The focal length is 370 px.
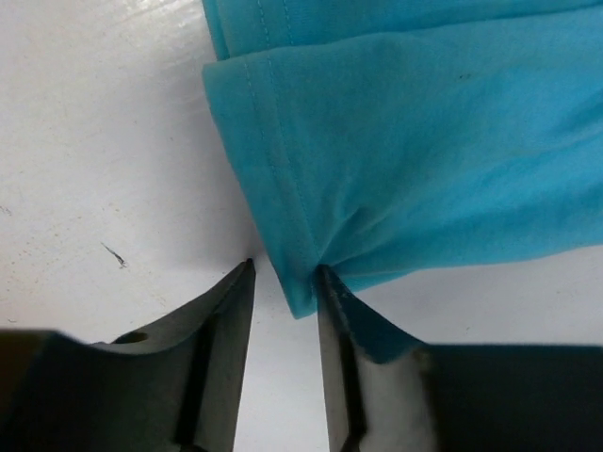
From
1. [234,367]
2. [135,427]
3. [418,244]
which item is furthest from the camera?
[418,244]

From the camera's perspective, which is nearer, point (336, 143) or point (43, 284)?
point (336, 143)

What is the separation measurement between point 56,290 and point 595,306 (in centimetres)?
24.7

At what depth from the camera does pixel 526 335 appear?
187 millimetres

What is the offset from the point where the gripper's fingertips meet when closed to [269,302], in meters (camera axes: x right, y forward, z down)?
(-0.008, 0.016, 0.016)

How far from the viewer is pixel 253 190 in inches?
4.95

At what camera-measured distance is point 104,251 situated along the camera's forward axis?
144mm

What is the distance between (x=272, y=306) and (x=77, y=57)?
0.117m

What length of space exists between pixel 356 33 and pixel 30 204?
0.124 metres

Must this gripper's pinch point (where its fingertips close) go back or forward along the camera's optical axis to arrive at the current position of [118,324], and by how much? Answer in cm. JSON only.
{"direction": "forward", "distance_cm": 2.2}

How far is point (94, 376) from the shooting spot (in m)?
0.039

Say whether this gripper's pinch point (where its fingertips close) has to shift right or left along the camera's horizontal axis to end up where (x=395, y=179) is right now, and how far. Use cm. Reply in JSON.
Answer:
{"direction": "right", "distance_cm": 3.8}

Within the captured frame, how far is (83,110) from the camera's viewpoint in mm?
111

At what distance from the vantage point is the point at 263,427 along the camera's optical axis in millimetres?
238

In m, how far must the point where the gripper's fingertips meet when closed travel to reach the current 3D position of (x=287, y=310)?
0.028

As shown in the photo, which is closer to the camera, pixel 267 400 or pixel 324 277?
pixel 324 277

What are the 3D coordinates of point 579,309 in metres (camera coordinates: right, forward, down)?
(0.134, 0.175, 0.039)

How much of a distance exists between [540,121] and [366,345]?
92mm

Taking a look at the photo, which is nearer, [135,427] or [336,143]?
[135,427]

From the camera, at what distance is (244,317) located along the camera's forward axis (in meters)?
0.110

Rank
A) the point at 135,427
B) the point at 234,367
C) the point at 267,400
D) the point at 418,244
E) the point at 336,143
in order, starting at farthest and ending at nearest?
the point at 267,400
the point at 418,244
the point at 336,143
the point at 234,367
the point at 135,427

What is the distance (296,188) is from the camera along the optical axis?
12.4 cm

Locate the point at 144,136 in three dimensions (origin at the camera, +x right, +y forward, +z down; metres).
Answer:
(-0.049, 0.116, -0.029)

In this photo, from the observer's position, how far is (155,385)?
49mm

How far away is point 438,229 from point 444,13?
72 millimetres

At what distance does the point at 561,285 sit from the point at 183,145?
17.1 cm

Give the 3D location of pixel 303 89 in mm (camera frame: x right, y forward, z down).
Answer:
(1, 107, -40)
